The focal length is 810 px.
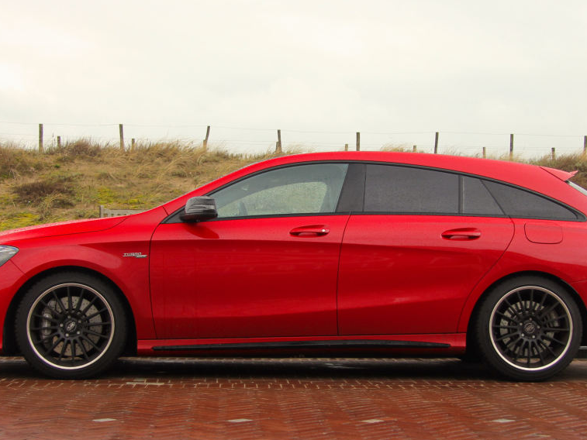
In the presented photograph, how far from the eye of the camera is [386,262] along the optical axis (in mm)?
6036

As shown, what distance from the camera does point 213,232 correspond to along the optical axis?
607cm

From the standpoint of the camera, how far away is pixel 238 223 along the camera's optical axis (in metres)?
6.13

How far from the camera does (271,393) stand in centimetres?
574

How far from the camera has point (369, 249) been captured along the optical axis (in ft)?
19.8

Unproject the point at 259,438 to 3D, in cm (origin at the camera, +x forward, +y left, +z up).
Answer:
(438, 18, -117)

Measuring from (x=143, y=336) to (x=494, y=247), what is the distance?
2.70 meters

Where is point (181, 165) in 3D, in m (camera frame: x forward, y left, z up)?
(26.31, 3.60, 1.76)

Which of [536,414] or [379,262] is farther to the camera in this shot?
[379,262]

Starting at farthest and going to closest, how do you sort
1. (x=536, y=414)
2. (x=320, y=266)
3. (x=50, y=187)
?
(x=50, y=187), (x=320, y=266), (x=536, y=414)

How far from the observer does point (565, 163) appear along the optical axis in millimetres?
25676

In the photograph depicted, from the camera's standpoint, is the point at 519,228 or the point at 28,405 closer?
the point at 28,405

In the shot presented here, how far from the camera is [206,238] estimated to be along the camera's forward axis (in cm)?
606

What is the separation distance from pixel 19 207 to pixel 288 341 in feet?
55.5

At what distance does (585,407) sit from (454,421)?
1080 mm

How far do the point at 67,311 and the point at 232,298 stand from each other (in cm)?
123

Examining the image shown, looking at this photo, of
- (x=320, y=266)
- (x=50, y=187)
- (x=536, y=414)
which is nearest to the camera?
(x=536, y=414)

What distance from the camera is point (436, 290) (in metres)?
6.05

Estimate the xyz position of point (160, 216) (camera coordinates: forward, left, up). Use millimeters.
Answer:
(6176, 1008, 27)

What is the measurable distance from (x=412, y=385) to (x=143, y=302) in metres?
2.12

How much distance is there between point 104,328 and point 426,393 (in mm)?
2406

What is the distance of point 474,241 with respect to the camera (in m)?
6.10
